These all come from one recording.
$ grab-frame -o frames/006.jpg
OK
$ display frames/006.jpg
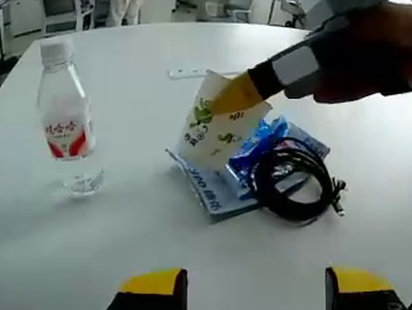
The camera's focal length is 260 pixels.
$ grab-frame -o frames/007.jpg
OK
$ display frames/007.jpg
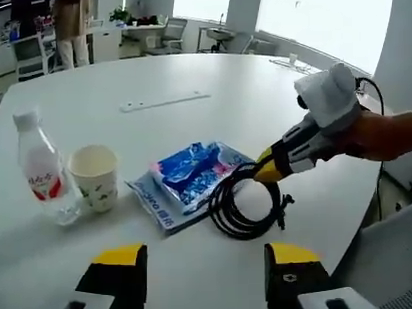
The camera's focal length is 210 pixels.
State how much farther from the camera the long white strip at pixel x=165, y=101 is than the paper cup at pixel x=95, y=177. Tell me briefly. The long white strip at pixel x=165, y=101 is farther by 36.5 cm.
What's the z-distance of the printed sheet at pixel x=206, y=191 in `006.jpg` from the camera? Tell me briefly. About 28.6 cm.
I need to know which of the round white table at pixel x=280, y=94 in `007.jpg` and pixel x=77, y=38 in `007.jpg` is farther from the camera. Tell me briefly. Pixel x=77, y=38 in `007.jpg` sits farther back.
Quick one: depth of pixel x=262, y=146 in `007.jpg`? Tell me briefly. Approximately 48.1 cm.
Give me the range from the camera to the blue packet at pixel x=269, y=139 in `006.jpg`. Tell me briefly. It's roughly 33.0 cm from the lens.
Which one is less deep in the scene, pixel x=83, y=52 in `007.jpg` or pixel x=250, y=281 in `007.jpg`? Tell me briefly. Pretty sure it's pixel x=250, y=281 in `007.jpg`.
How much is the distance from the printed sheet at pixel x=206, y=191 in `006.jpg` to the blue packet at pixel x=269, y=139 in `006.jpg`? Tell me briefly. Roughly 10.9 cm.
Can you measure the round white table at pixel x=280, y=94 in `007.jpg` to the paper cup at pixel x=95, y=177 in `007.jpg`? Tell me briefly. Approximately 77.9 cm.
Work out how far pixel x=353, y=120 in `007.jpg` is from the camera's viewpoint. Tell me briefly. Looks like 20.8 cm.
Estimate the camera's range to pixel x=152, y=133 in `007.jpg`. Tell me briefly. Roughly 46.5 cm.
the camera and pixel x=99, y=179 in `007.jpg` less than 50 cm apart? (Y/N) Y
